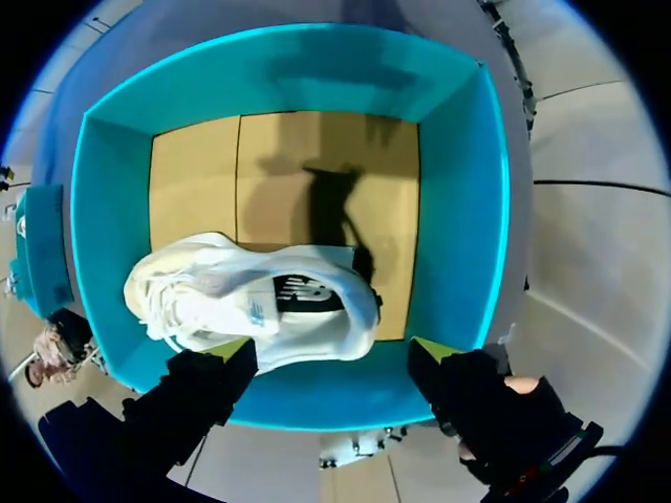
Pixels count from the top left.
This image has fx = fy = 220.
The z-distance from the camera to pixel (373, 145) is 22.8 centimeters.
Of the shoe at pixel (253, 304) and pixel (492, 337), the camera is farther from pixel (492, 337).
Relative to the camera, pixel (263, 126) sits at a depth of 21.7 centimeters.
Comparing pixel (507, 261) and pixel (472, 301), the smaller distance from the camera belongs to pixel (472, 301).
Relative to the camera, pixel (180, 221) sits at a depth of 23.2 centimeters.
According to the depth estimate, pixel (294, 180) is 23.2 centimeters from the camera.
